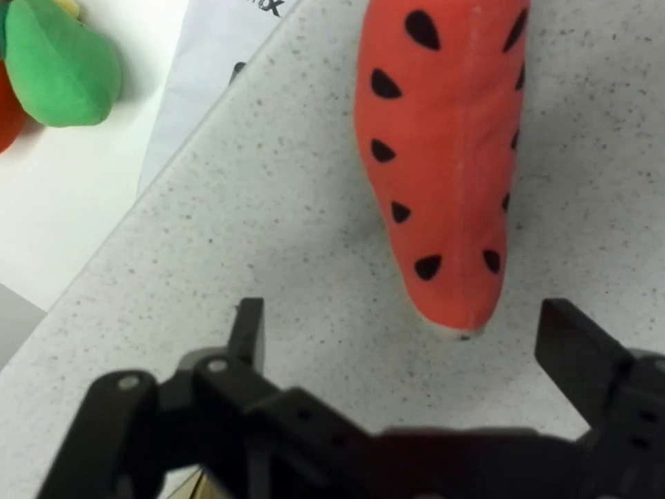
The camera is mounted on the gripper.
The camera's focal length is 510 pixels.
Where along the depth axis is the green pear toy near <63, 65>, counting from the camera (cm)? 28.3 centimetres
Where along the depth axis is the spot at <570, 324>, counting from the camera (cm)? 14.2 centimetres
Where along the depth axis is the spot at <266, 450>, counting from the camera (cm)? 9.2 centimetres
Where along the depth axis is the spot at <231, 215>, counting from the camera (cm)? 21.2 centimetres
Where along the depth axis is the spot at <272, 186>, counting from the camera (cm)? 20.7 centimetres
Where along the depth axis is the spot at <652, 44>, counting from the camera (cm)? 18.7 centimetres
